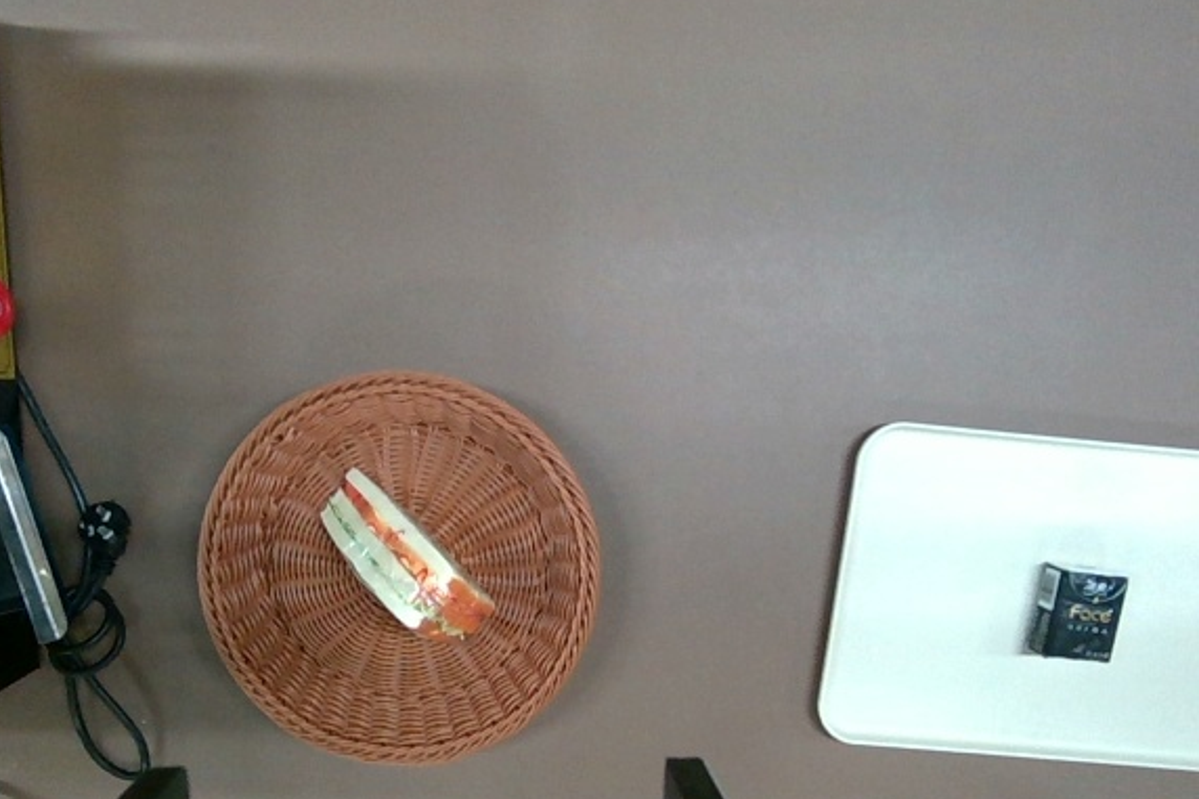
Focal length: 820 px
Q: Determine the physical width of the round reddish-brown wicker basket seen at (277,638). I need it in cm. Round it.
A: 29 centimetres
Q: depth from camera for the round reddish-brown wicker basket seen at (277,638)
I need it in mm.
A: 629 millimetres
